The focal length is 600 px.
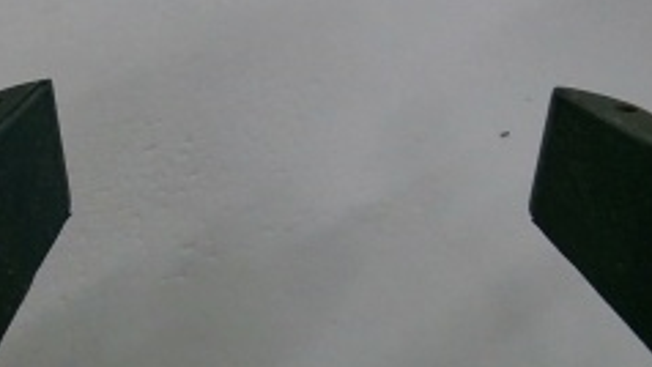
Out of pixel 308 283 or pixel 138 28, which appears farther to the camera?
pixel 138 28

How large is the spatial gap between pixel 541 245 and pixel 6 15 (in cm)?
15.0

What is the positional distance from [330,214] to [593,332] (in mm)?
61

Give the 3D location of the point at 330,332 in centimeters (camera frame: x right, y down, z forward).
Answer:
(0.0, 3.1, 12.7)

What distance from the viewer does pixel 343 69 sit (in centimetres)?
15.9

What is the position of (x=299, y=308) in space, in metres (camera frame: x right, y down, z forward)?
(-0.006, 0.026, 0.129)

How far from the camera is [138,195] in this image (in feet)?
0.441

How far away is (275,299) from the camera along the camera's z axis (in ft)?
0.423

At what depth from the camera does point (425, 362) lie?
12.8 cm

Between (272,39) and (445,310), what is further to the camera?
(272,39)

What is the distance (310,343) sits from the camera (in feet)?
0.413

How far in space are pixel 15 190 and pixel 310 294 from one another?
68 mm

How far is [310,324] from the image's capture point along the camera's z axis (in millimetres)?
128

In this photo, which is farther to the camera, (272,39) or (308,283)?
(272,39)

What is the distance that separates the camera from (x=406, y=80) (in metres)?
0.160

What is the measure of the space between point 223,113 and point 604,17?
0.117 m

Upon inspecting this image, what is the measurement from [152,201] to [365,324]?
0.179 ft

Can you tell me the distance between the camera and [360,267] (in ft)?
0.443

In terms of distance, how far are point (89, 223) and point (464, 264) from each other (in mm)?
85

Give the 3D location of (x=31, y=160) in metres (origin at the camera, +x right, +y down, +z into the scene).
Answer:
(-0.045, -0.003, 0.087)

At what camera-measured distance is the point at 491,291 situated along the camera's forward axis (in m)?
0.137
